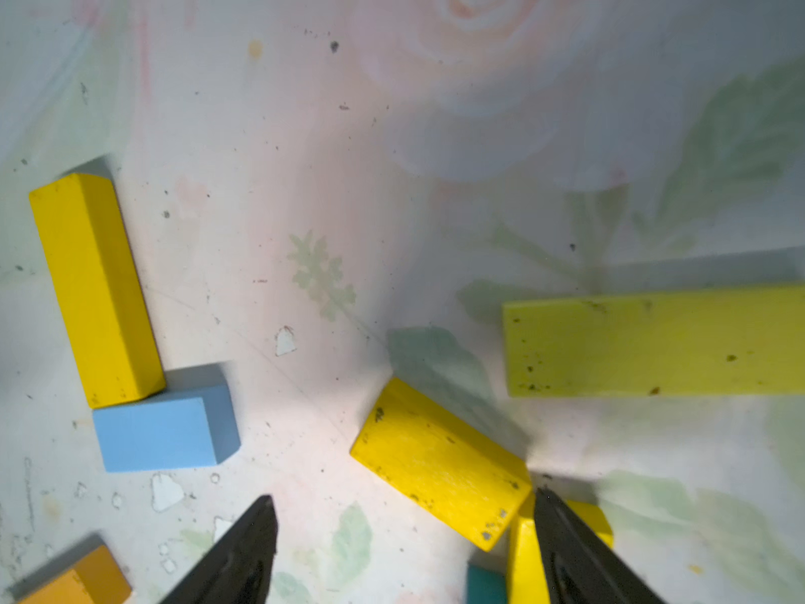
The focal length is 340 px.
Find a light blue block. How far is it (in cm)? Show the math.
Location: (176, 431)
Opposite edges: (98, 439), (233, 409)
Apparent span = sqrt((233 - 98)**2 + (439 - 409)**2) = 138 px
Physical span ~ 6.3 cm
Depth = focal length * physical span / apparent span = 340 * 6.3 / 138 = 15.5 cm
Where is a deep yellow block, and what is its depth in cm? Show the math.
Location: (424, 451)
Opposite edges: (370, 414), (514, 513)
Apparent span = sqrt((514 - 370)**2 + (513 - 414)**2) = 175 px
Physical span ~ 5.8 cm
Depth = focal length * physical span / apparent span = 340 * 5.8 / 175 = 11.3 cm
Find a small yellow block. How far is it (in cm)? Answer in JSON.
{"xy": [525, 562], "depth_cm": 11.8}
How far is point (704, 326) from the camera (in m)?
0.099
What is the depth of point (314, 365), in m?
0.142
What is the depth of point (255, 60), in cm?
13.2
